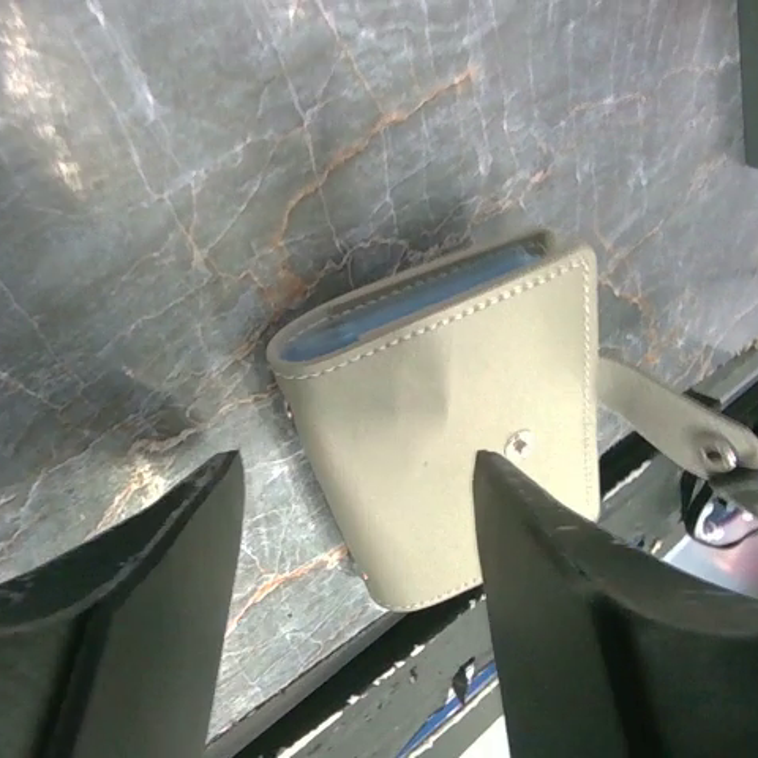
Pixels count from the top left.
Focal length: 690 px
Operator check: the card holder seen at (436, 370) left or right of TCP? right
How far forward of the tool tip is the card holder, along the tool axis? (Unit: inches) 0.7 inches
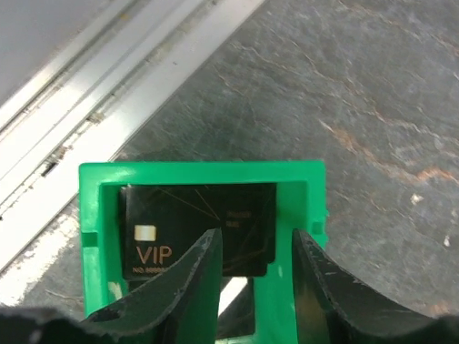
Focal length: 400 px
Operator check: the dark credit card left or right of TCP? left
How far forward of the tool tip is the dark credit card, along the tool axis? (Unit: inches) 2.2 inches
